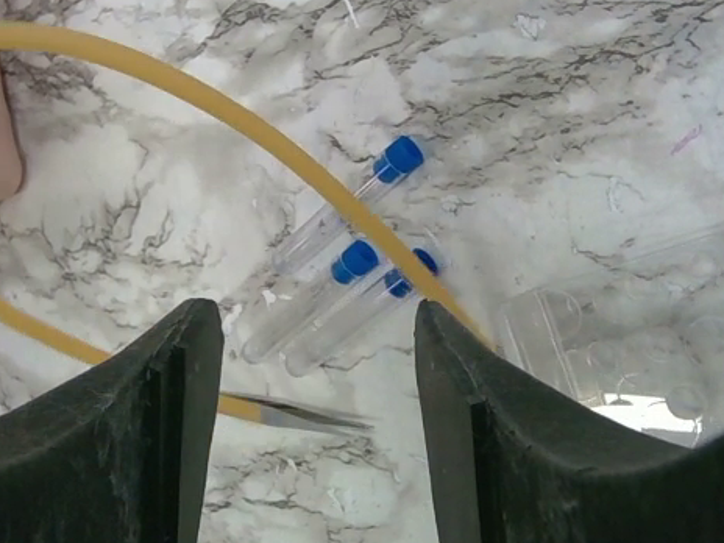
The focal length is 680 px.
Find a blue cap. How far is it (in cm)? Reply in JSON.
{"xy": [397, 163], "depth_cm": 25.7}
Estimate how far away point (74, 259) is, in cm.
39.9
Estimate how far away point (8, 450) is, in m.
0.070
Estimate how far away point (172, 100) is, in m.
0.342
